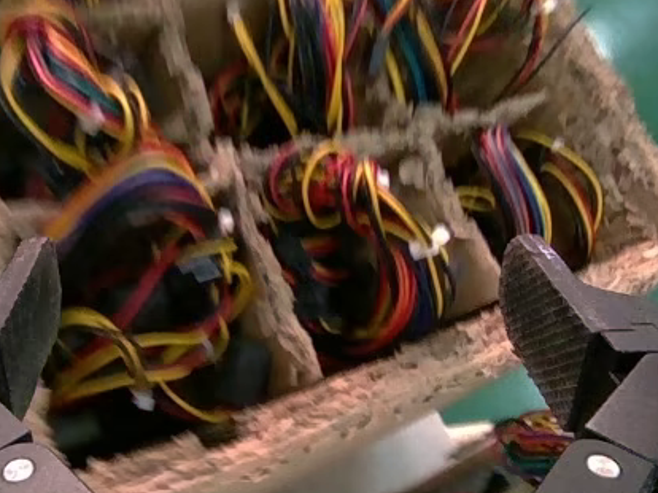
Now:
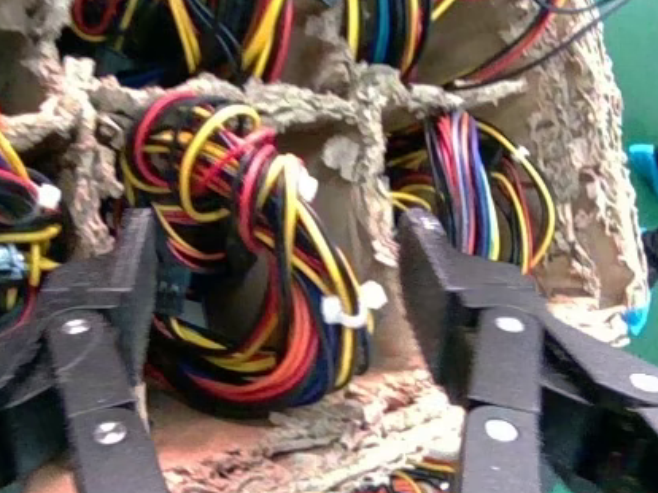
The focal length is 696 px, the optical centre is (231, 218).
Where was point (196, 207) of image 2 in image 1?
[318, 219]
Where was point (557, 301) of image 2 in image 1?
[625, 251]
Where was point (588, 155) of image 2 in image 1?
[611, 133]
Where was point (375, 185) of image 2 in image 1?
[442, 188]
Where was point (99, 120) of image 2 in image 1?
[245, 178]
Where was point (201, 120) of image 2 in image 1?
[308, 164]
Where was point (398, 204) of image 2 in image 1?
[463, 199]
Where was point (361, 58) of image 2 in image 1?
[409, 105]
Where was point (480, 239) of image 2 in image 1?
[532, 211]
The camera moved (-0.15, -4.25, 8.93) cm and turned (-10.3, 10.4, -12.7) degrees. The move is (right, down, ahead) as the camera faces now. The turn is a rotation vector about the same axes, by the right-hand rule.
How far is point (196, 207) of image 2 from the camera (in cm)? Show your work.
Same point in image 1: (318, 219)
Lens distortion: small
With the camera's turn undone = (318, 219) rotated by (10.3, -10.4, 12.7) degrees = (204, 99)
Shift in y = 99 - 207 = -108 px
Pixels from centre = 99 - 218 = -119 px
Depth = (focal length * move down - pixels from centre * move ahead) / shift = (696 * (-4.25) - (-119) * 8.93) / (-108) = (-2958 - (-1062.67)) / (-108) = -1895.33 / (-108) = 17.5 cm
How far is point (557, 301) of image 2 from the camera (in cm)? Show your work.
Same point in image 1: (625, 251)
Lens distortion: small
With the camera's turn undone = (625, 251) rotated by (10.3, -10.4, 12.7) degrees = (470, 194)
Shift in y = 194 - 301 = -107 px
Pixels from centre = 194 - 218 = -24 px
Depth = (focal length * move down - pixels from centre * move ahead) / shift = (696 * (-4.25) - (-24) * 8.93) / (-107) = (-2958 - (-214.32)) / (-107) = -2743.68 / (-107) = 25.6 cm
